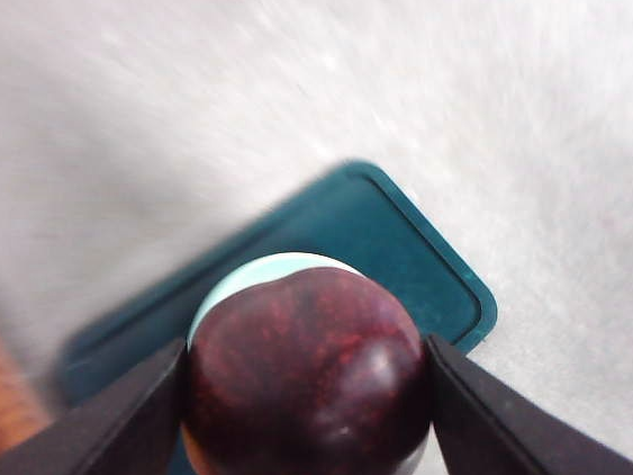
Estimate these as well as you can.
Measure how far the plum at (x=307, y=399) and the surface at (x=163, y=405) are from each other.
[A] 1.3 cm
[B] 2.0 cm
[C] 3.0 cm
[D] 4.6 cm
[C]
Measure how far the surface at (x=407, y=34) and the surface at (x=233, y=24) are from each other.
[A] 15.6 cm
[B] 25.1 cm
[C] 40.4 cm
[A]
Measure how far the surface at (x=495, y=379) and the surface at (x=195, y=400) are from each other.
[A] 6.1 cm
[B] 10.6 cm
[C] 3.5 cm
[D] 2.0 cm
[A]
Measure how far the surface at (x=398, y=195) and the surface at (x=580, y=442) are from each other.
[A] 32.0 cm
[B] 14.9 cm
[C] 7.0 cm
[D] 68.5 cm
[A]
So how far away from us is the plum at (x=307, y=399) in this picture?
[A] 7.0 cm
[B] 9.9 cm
[B]
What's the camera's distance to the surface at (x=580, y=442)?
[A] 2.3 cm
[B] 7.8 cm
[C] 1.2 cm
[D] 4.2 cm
[B]
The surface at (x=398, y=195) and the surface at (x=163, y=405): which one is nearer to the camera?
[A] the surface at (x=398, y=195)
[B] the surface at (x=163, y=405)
[B]
